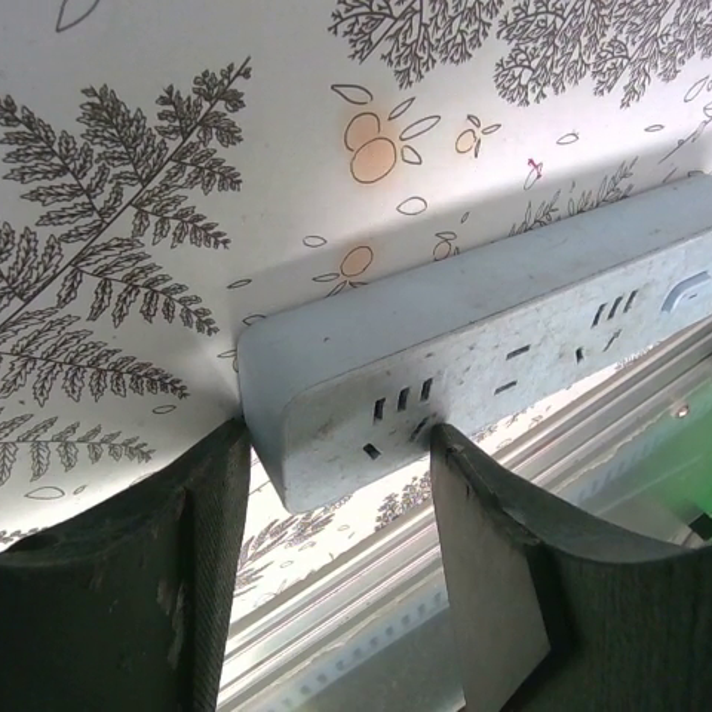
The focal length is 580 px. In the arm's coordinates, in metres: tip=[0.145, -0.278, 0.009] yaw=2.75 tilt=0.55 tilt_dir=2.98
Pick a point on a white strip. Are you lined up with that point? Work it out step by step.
White strip: pixel (513, 328)
Where the gripper would land: (334, 430)
Error right in the picture ≈ 0.040 m
Error up in the picture ≈ 0.027 m
Picture right, in the arm's axes = (cos(yaw), sin(yaw)) = (cos(2.75), sin(2.75)) = (-0.924, 0.382)
Picture up, in the arm's axes = (-sin(yaw), cos(yaw)) = (-0.382, -0.924)
Move = error right × picture right + error up × picture up = 0.040 × (-0.924, 0.382) + 0.027 × (-0.382, -0.924) = (-0.047, -0.010) m
Goal = tip + move = (0.145, -0.278) + (-0.047, -0.010) = (0.098, -0.288) m
Distance to move = √((-0.047)² + (-0.010)²) = 0.048 m
Lined up (within 0.02 m)? 0.048 ≥ 0.02, so no
